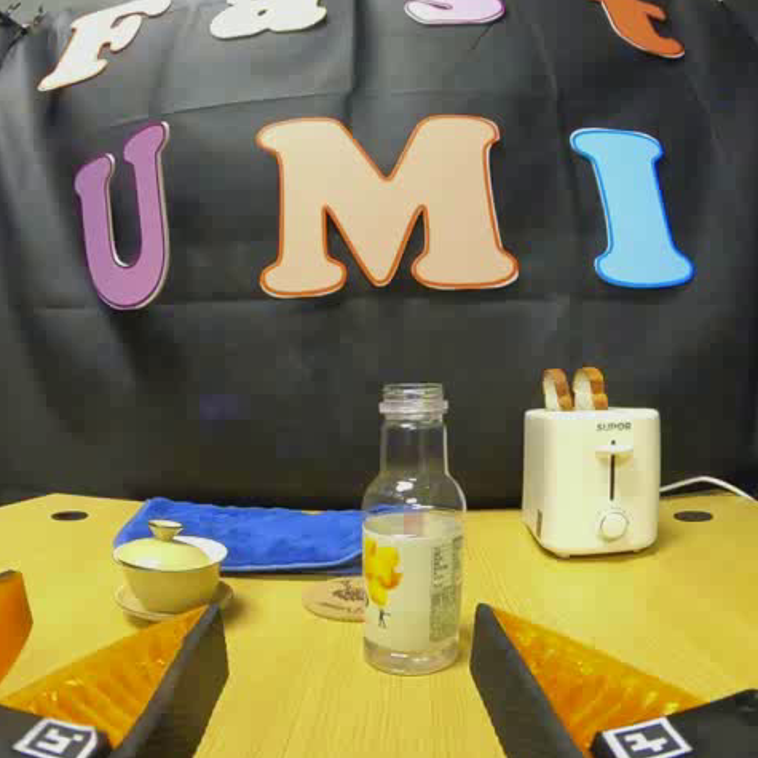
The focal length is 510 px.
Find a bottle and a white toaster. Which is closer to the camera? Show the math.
Bottle: pixel (415, 540), depth ≈ 27.1 cm
White toaster: pixel (592, 479), depth ≈ 45.6 cm
Depths: 27.1 < 45.6
Closer to the camera: bottle
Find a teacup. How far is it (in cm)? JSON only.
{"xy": [169, 578], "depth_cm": 32.5}
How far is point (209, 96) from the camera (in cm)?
69.6
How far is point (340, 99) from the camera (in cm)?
67.3
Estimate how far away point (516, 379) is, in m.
0.684
